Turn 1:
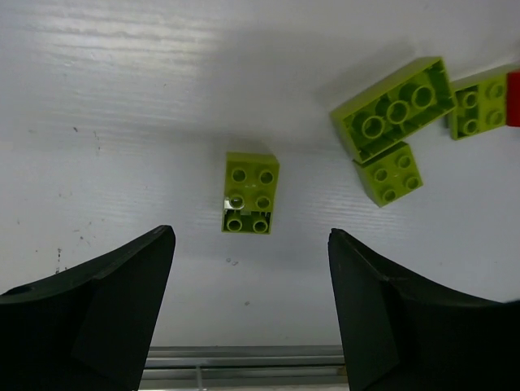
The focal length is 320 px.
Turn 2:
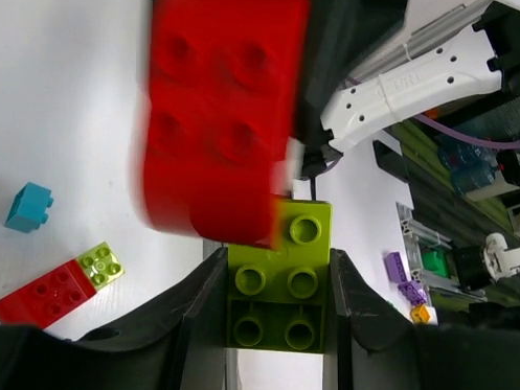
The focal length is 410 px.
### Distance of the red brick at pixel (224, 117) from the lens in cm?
Roughly 9.0 cm.

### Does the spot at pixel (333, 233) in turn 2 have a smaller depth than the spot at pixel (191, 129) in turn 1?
No.

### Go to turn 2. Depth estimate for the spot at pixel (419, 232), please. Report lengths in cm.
Roughly 94.8 cm.

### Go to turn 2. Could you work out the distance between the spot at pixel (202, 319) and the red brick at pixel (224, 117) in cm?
Roughly 4.8 cm.

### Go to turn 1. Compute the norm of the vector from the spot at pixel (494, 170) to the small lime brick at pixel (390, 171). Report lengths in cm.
Roughly 9.2 cm.

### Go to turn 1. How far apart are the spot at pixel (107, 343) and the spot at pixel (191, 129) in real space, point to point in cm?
Roughly 13.5 cm.

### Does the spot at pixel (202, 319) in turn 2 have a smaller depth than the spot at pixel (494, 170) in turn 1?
Yes.

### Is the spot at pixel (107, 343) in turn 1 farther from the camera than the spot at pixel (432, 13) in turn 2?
No.

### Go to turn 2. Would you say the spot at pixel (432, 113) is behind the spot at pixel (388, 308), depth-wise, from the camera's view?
Yes.

